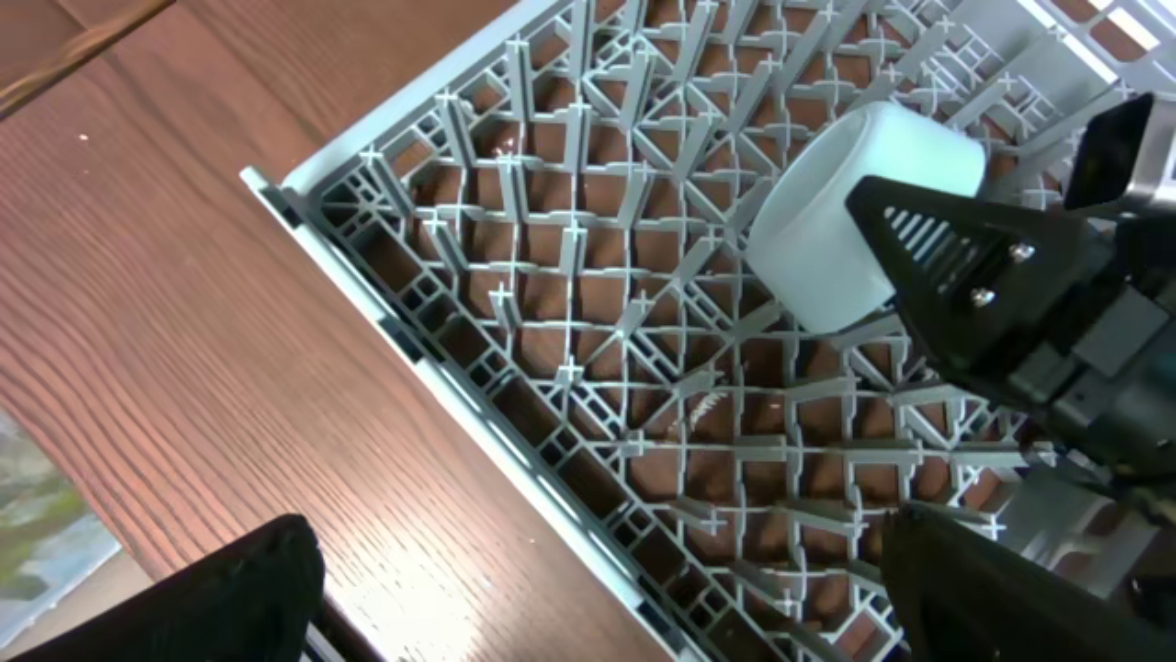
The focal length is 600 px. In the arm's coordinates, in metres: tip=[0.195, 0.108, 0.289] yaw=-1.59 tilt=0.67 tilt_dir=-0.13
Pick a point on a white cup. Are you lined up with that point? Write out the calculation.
White cup: pixel (811, 258)
Spot straight below the gripper: (551, 487)
Error right in the image: about 0.109 m
Error up in the image: about 0.101 m
Image right, in the arm's axes = (cos(yaw), sin(yaw)) = (cos(-1.59), sin(-1.59)) = (-0.019, -1.000)
Image up, in the arm's axes = (-sin(yaw), cos(yaw)) = (1.000, -0.019)
Move = error right * image right + error up * image up = 0.109 * (-0.019, -1.000) + 0.101 * (1.000, -0.019) = (0.099, -0.111) m
Goal = tip + move = (0.195, 0.108) + (0.099, -0.111) = (0.294, -0.003) m
Distance to move = sqrt(0.099^2 + (-0.111)^2) = 0.149 m
Lined up (within 0.02 m)? 0.149 >= 0.02, so no
